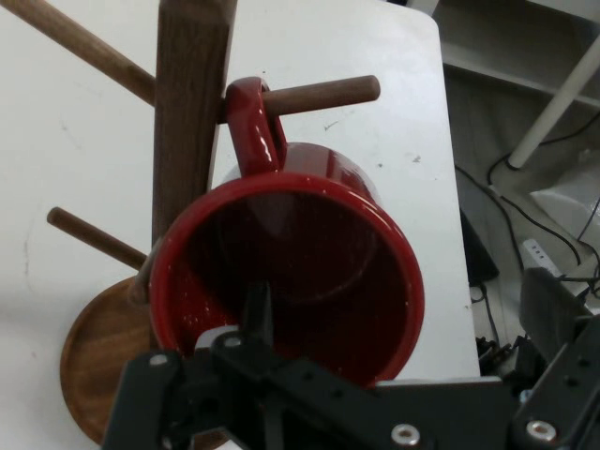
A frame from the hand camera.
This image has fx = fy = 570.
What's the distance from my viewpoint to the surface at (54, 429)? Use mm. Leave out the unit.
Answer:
371
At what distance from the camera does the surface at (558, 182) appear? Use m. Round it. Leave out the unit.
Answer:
1.33
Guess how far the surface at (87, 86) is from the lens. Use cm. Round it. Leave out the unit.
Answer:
55
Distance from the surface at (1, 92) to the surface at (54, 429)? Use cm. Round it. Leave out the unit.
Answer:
31
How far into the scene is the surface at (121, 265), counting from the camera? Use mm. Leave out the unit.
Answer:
451
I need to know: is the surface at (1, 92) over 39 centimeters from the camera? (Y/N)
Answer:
Y
